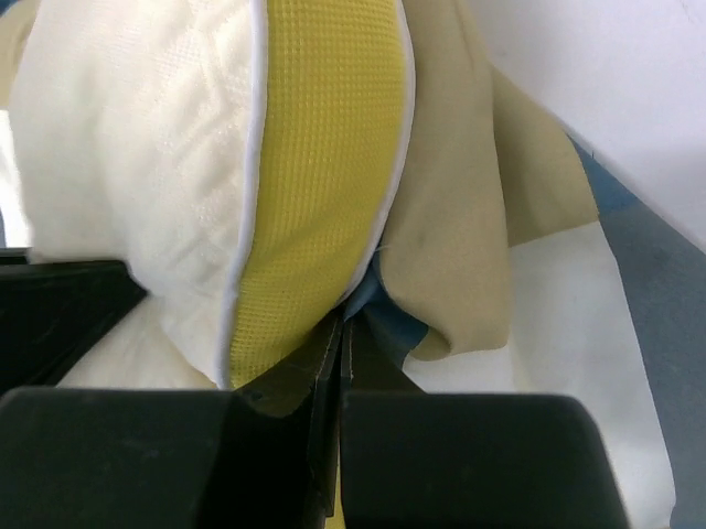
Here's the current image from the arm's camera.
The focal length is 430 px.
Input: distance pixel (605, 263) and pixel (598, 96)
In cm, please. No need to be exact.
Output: approx. 6 cm
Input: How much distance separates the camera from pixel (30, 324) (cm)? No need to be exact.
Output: approx. 13 cm
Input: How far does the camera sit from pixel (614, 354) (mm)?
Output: approx. 176 mm
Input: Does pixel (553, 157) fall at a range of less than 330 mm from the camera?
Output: yes
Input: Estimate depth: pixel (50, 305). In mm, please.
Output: approx. 128 mm
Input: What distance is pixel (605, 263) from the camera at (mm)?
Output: approx. 172 mm
